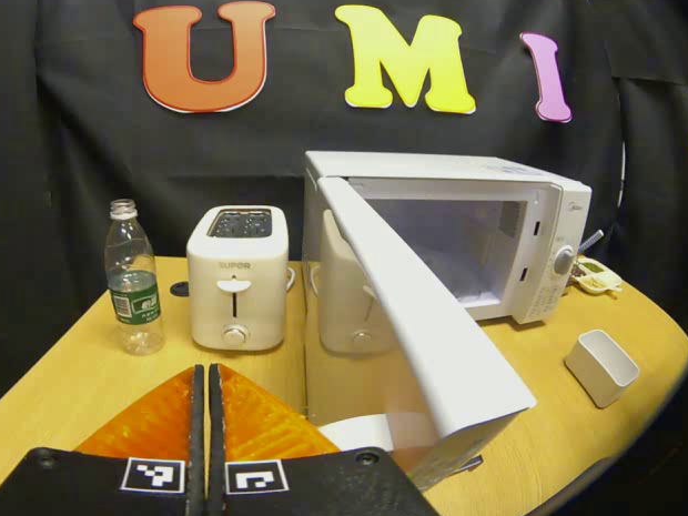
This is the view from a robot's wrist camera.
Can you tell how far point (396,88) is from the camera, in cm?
71.8 cm
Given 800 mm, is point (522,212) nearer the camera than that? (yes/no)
yes
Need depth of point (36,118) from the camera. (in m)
0.440 m
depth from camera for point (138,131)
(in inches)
22.7 in
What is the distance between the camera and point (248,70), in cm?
60.6 cm
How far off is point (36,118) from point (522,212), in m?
0.872 m
